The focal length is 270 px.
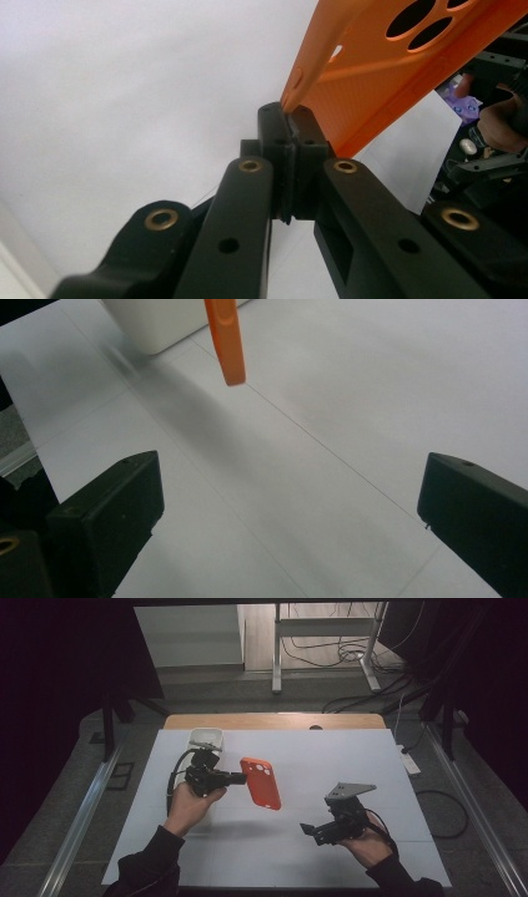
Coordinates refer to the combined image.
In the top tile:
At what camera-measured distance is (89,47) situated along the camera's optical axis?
24.5 cm

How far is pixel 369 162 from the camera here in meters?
0.35

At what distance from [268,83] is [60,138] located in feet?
0.69

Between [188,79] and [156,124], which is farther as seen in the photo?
[188,79]

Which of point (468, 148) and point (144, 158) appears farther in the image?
point (468, 148)

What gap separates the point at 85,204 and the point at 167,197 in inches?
2.28

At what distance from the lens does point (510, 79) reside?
21.3 cm

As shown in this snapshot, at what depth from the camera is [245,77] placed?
1.022 feet

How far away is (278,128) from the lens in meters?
0.10

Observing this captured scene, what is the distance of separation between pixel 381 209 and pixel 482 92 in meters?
0.24

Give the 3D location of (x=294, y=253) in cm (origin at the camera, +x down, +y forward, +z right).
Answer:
(9.8, 25.5, 2.9)

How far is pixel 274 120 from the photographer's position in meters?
0.11

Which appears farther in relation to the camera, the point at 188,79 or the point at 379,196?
the point at 188,79

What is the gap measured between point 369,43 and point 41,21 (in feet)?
0.91

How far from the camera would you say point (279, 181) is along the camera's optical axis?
92 millimetres

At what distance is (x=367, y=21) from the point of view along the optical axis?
9.8 cm

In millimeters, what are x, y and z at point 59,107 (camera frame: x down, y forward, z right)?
(-34, 214, -164)

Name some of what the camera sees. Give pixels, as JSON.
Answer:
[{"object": "orange phone case", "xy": [379, 69]}]
